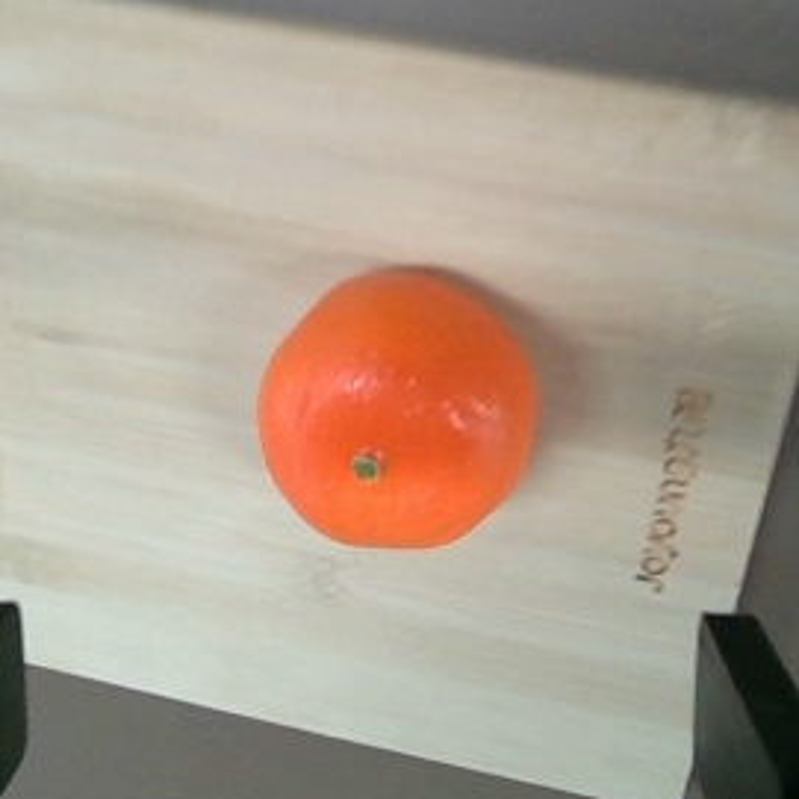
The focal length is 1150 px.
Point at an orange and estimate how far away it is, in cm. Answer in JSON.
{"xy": [393, 408], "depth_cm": 28.8}
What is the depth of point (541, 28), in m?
0.317
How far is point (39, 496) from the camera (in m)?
0.381
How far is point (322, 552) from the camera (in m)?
0.370
